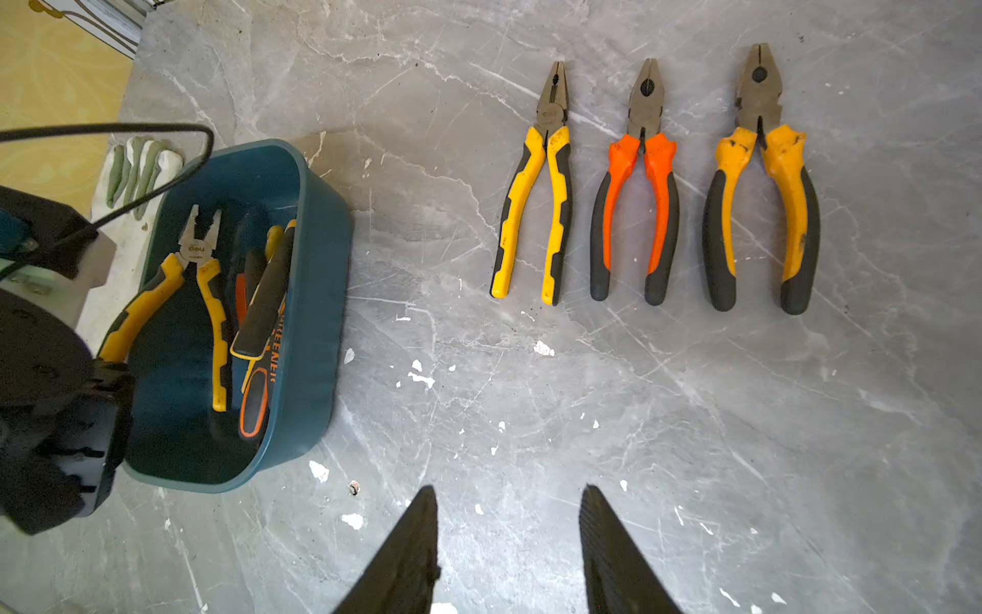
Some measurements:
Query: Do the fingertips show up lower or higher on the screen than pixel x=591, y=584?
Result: higher
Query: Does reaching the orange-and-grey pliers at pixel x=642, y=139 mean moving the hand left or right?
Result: right
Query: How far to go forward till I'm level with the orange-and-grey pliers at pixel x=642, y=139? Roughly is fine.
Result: 21 centimetres
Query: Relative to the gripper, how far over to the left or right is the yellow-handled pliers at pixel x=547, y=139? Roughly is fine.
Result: 3 centimetres to the right
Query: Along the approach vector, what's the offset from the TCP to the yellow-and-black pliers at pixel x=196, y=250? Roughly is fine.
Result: 21 centimetres
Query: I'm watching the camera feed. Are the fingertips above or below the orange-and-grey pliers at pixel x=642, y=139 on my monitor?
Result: below
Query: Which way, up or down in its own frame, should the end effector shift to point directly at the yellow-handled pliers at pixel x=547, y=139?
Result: up
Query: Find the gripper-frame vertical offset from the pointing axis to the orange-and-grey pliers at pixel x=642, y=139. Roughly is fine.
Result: 8 centimetres up
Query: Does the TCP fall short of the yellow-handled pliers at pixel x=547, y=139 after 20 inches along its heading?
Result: no
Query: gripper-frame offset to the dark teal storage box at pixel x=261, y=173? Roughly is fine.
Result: 21 centimetres to the left, then 5 centimetres up, then 25 centimetres forward
